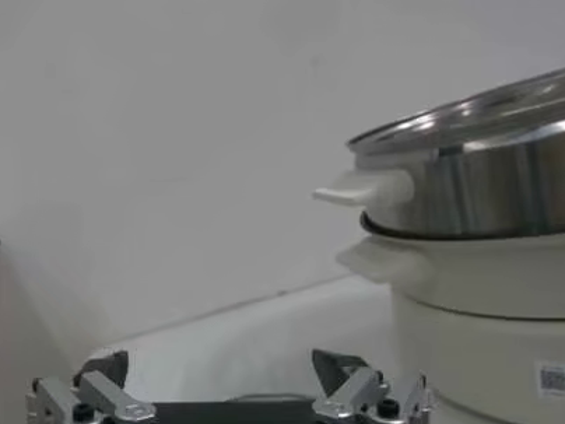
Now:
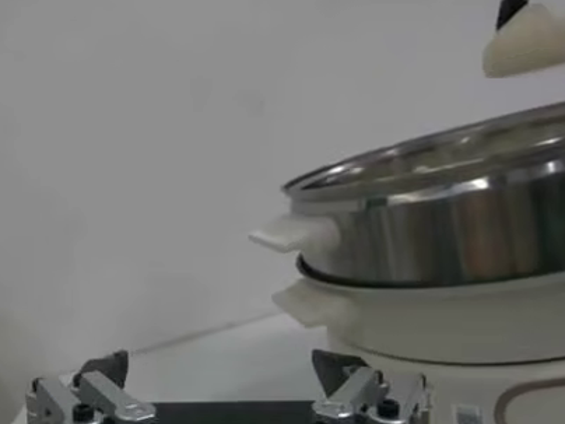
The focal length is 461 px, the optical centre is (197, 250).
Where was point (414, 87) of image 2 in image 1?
[482, 41]
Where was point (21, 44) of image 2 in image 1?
[73, 14]
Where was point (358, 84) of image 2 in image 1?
[420, 41]
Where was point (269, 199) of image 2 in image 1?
[323, 165]
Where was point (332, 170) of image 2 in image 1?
[401, 125]
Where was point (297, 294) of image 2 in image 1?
[363, 252]
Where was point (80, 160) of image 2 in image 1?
[132, 129]
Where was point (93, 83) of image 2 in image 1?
[143, 50]
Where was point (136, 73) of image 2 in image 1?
[187, 38]
